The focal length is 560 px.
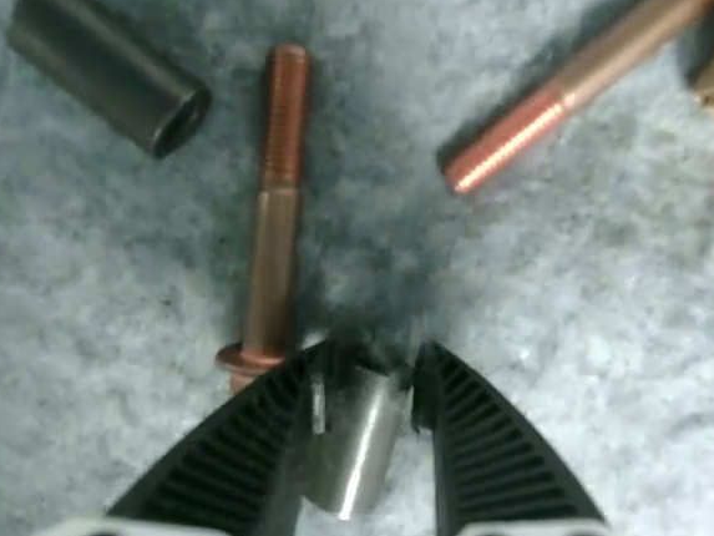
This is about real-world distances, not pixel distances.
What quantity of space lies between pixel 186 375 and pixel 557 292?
87 mm

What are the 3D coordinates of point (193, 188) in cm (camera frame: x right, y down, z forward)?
(-3.5, -1.7, 12.3)

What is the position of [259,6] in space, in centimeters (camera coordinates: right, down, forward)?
(-2.0, -5.3, 11.5)

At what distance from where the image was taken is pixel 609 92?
0.384 feet

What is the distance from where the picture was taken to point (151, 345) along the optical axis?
0.13 metres

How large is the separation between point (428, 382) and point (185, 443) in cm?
4.6

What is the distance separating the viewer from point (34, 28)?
0.10 meters

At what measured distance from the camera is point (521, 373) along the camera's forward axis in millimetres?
128

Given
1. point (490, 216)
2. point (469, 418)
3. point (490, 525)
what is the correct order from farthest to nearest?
point (490, 216), point (469, 418), point (490, 525)

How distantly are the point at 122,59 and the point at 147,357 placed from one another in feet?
0.21

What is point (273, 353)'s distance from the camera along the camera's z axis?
0.12 metres

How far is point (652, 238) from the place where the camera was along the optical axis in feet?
0.40

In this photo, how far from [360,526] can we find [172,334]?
2.53 inches

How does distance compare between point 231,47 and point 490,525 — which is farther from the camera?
point 231,47

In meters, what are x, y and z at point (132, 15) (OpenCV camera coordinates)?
(-0.046, -0.052, 0.116)

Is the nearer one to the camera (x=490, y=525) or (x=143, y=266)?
(x=490, y=525)

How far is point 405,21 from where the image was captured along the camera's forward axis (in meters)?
0.12

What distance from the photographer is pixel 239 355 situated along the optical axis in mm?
124

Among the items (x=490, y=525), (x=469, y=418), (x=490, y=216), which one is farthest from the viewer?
(x=490, y=216)

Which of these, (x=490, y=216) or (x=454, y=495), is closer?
(x=454, y=495)

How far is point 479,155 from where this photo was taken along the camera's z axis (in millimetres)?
115

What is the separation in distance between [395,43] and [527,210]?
0.149 ft

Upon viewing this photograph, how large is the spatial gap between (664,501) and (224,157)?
0.13 metres
